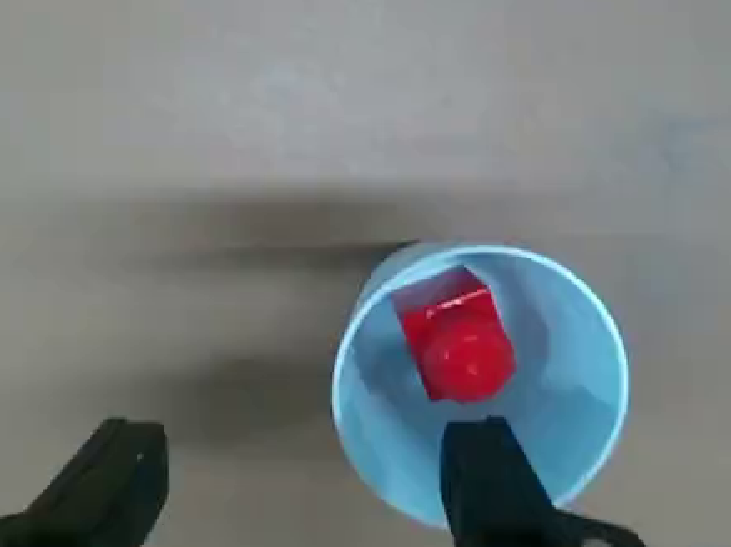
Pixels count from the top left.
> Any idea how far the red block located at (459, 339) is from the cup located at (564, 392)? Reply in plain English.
Looks like 3.4 cm.
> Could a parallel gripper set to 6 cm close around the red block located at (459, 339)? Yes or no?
Yes
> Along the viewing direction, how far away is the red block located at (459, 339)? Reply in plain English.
Its depth is about 19.7 cm.
